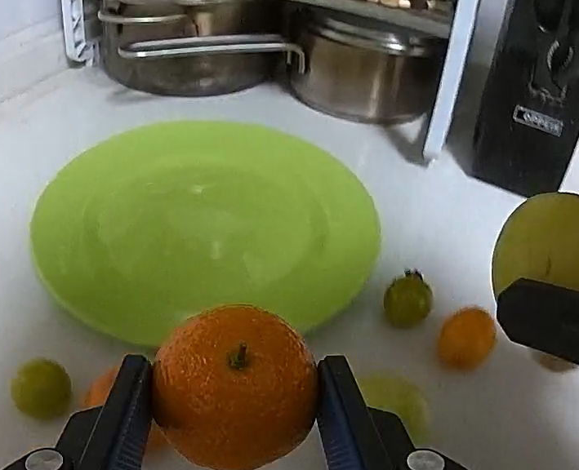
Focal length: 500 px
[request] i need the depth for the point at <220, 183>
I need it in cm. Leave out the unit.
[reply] 35.6
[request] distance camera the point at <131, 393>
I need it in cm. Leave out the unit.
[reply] 9.6
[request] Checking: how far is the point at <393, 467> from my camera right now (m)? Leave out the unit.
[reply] 0.078
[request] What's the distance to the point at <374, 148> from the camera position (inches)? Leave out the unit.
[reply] 16.9
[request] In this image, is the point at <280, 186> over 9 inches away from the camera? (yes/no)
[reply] Yes.
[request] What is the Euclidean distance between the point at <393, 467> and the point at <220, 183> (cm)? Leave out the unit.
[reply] 29.6
